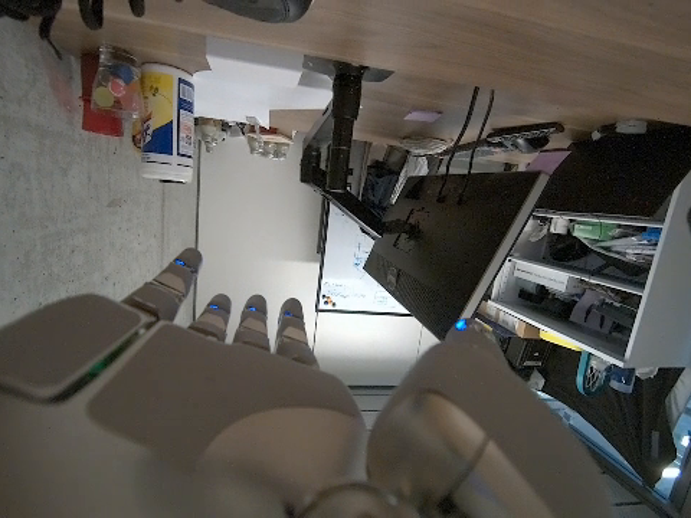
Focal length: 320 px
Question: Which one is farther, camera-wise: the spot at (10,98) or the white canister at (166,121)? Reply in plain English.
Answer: In this photo, of the spot at (10,98) and the white canister at (166,121), the more distant one is the white canister at (166,121).

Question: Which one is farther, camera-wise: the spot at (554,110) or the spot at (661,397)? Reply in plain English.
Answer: In this photo, of the spot at (554,110) and the spot at (661,397), the more distant one is the spot at (661,397).

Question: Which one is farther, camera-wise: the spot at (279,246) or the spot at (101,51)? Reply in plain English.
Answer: In this photo, of the spot at (279,246) and the spot at (101,51), the more distant one is the spot at (279,246).

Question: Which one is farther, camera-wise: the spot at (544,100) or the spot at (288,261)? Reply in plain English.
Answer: In this photo, of the spot at (544,100) and the spot at (288,261), the more distant one is the spot at (288,261).

